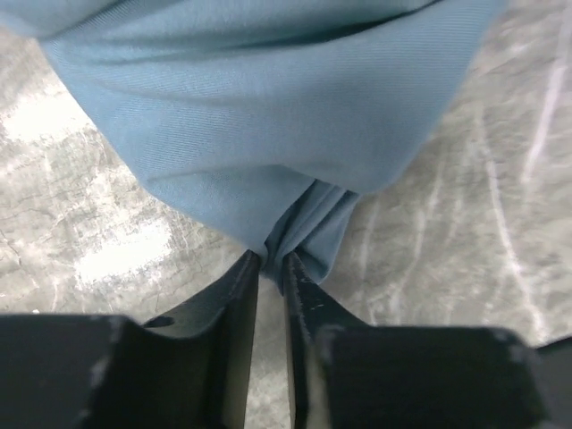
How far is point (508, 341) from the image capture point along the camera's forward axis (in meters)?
0.033

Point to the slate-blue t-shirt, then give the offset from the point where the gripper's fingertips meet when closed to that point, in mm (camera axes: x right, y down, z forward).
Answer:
[268, 125], offset (1, -47, -38)

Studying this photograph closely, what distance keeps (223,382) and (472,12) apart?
129 mm

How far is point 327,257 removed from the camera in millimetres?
164

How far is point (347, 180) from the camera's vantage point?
0.401 ft

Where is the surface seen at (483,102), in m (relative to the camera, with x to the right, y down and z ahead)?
(0.096, -0.055, 0.167)

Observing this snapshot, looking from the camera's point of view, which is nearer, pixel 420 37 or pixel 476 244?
pixel 420 37

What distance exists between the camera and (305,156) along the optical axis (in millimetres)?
115

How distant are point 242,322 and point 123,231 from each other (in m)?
0.088

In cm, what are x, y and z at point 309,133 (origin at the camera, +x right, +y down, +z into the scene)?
(0.8, -2.7, 11.2)

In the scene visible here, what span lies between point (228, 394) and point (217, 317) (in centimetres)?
1.7

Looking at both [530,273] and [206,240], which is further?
[530,273]

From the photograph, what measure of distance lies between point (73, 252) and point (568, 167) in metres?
0.248

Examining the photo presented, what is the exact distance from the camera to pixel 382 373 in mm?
31

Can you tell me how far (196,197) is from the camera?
133mm

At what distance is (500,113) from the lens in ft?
0.555

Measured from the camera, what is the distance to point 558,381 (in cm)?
21.5

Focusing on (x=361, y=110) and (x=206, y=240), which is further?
(x=206, y=240)
